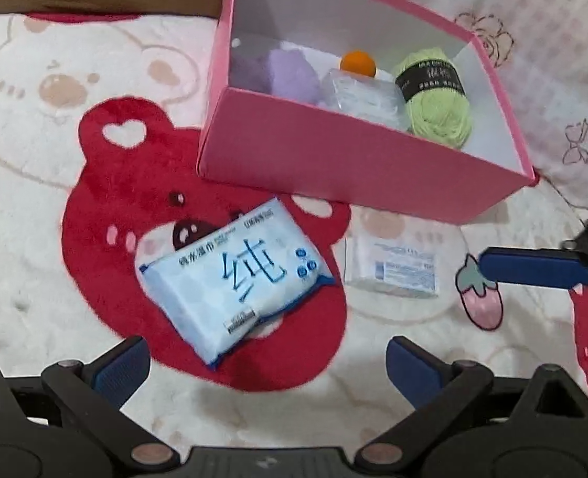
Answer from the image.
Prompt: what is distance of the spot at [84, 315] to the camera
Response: 22.6 cm

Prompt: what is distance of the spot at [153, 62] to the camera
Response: 32.9 cm

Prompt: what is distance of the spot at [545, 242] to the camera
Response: 44.6 cm

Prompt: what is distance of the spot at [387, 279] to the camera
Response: 31.3 cm

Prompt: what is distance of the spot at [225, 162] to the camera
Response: 28.2 cm

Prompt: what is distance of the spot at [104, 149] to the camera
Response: 28.3 cm

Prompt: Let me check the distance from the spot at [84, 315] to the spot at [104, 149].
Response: 13.6 cm

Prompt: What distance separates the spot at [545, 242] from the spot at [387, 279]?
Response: 29.4 cm

